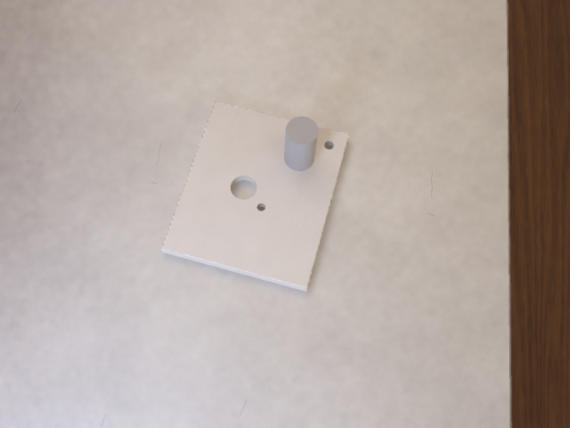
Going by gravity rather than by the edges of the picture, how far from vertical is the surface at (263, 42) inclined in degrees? 90
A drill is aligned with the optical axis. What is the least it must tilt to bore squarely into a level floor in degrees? 24
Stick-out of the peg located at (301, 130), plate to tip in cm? 4.6
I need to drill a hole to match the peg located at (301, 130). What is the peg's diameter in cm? 2.6
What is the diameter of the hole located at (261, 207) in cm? 0.7
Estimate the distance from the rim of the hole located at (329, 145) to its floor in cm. 0.7
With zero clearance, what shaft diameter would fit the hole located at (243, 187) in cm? 2.2
